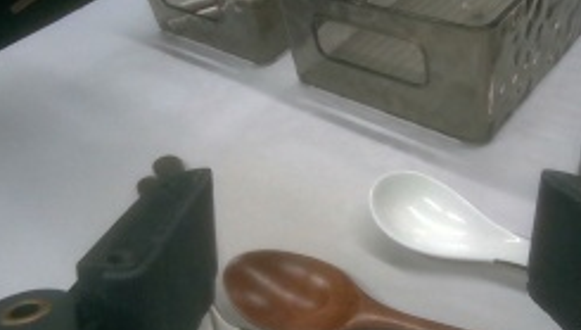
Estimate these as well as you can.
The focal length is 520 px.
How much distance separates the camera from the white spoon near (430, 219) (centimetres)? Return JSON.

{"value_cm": 24.5}

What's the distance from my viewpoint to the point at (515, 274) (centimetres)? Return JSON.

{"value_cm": 22.6}

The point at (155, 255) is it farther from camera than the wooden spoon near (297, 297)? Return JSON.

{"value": false}

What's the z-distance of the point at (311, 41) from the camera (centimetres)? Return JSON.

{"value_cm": 33.5}

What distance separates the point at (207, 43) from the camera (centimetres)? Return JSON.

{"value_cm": 44.1}

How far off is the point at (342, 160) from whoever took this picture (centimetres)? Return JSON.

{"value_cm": 30.7}

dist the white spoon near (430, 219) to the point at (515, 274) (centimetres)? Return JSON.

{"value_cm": 4.5}

